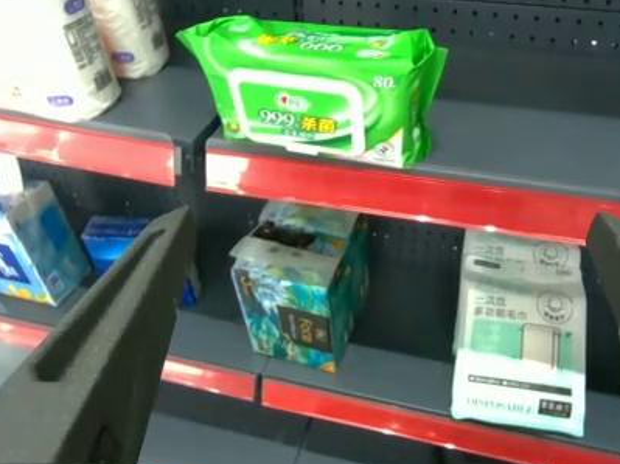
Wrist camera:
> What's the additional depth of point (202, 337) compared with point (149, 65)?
About 0.211 m
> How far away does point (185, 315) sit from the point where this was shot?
About 0.844 m
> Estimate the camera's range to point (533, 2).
About 0.585 m
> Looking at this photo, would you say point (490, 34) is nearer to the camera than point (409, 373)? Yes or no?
Yes
